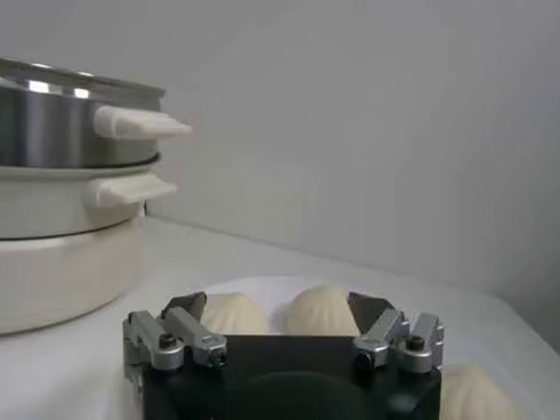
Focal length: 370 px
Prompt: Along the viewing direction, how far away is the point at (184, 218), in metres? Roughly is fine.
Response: about 0.66 metres

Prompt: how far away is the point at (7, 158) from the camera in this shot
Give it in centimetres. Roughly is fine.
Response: about 25 centimetres

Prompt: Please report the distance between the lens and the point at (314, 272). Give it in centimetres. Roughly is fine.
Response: about 57 centimetres

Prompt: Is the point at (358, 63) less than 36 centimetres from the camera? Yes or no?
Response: no

